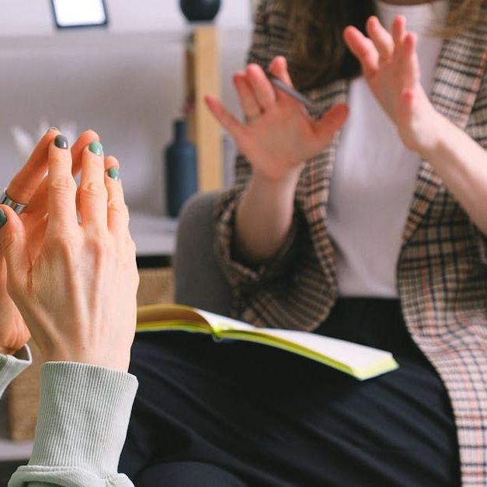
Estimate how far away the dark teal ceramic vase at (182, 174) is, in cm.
211.5
